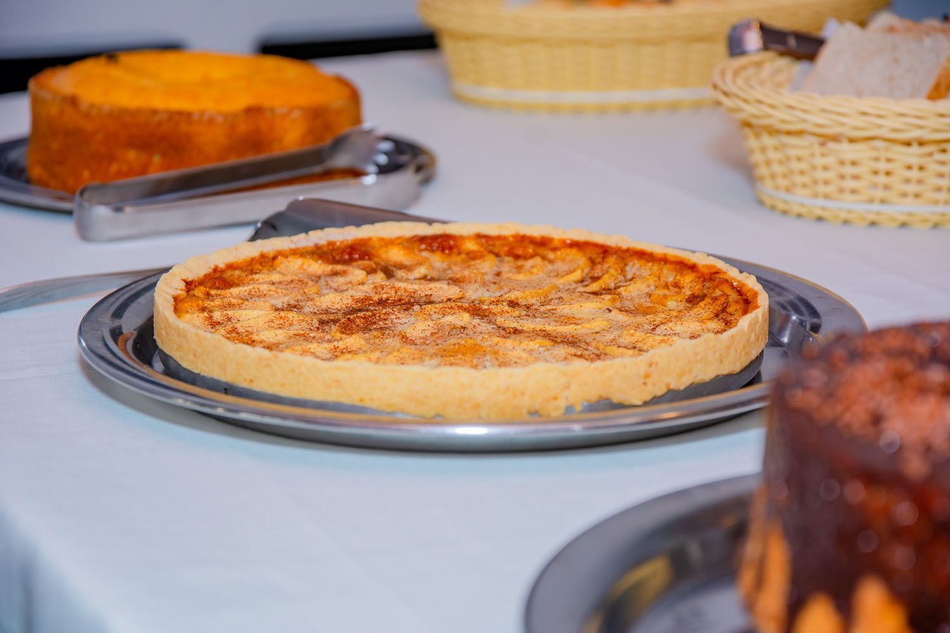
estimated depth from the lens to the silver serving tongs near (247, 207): 1115 mm.
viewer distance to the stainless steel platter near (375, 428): 732 mm.
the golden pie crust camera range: 841 mm.
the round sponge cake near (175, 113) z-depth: 1161 mm.
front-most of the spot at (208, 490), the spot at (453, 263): The spot at (208, 490).
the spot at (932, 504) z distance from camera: 567 mm.
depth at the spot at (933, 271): 1028 mm.
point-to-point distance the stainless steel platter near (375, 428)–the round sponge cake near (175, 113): 489 mm.
